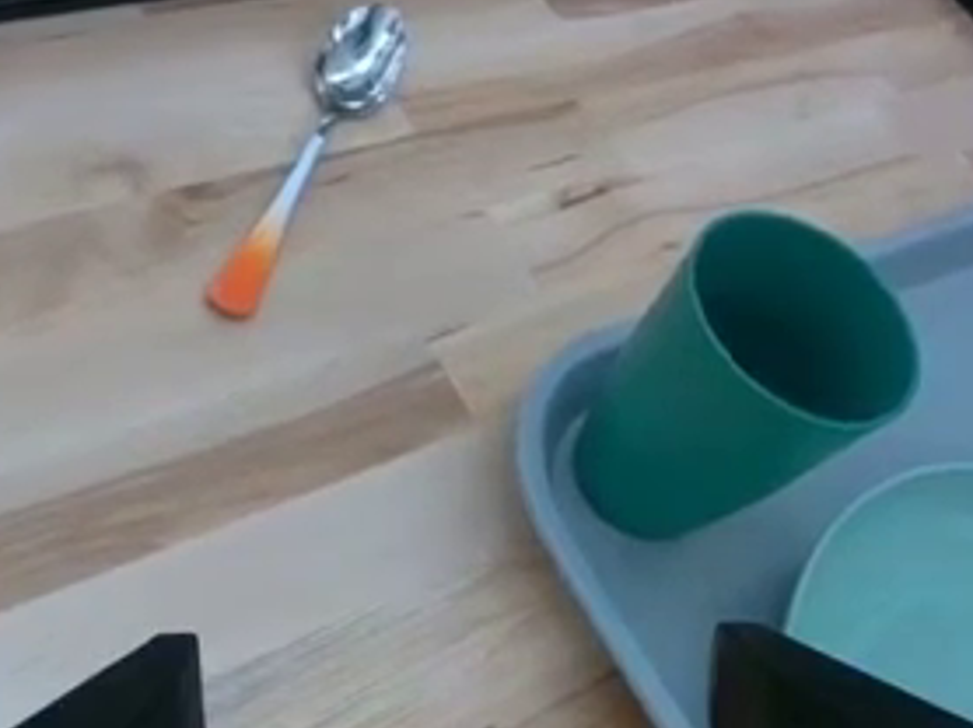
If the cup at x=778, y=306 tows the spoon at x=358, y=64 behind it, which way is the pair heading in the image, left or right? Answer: right
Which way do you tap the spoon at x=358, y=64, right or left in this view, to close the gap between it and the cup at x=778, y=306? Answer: right
